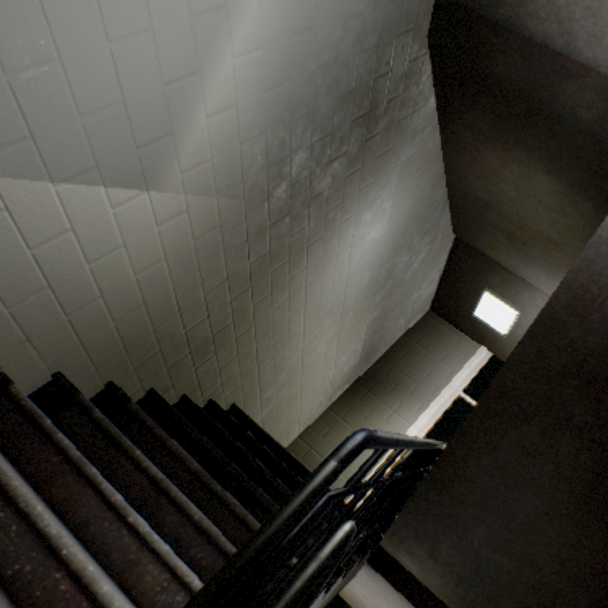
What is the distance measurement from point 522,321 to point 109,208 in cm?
507

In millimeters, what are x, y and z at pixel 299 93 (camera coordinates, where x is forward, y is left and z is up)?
(2617, 2, 1027)

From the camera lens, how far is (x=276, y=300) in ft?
12.0

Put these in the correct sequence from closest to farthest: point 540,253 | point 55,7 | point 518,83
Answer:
point 55,7, point 518,83, point 540,253

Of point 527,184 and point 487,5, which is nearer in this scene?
point 487,5

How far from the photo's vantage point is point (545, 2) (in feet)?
7.91

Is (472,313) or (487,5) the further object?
(472,313)

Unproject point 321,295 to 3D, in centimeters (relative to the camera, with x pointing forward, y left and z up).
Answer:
(418, -17, 6)

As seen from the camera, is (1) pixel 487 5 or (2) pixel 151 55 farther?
(1) pixel 487 5

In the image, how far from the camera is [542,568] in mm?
2794

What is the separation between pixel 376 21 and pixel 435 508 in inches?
111

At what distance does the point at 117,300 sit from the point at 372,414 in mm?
4112

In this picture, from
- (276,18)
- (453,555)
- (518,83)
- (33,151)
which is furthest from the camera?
(453,555)

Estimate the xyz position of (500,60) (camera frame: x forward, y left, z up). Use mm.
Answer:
(2881, -1129, 1379)

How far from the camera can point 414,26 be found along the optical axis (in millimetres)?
2990

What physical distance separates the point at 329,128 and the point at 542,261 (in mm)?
2805

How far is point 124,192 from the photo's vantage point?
221 centimetres

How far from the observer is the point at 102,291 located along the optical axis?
8.01 ft

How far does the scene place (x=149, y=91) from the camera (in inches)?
80.1

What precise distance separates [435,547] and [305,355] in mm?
1998

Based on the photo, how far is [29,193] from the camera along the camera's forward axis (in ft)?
6.36

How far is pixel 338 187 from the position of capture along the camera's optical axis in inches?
134

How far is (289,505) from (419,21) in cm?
290
